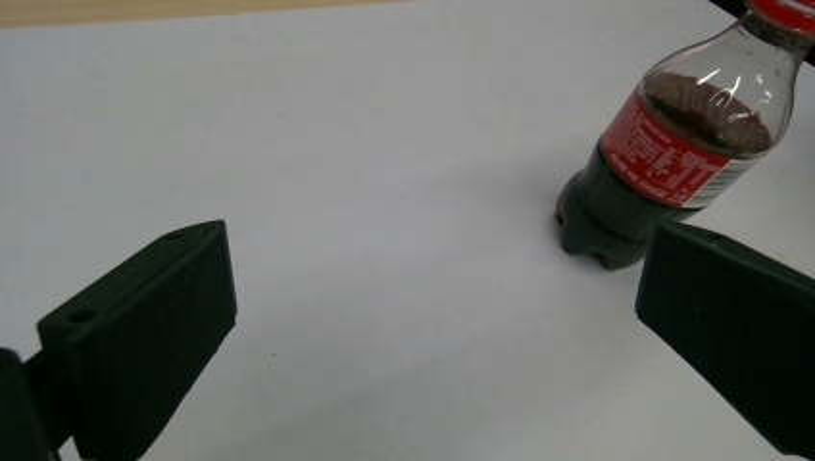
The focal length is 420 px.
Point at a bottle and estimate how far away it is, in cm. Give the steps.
Location: (696, 125)
Endpoints: (645, 76), (736, 178)
Size in pixels = √((736 − 645)² + (178 − 76)²) = 137 px
Real size ≈ 6.1 cm
Distance from the camera = focal length × real size ÷ size in pixels = 420 × 6.1 ÷ 137 = 18.7 cm
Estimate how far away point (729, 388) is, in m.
0.076
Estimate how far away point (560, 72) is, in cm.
38.3
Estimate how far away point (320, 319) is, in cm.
20.8
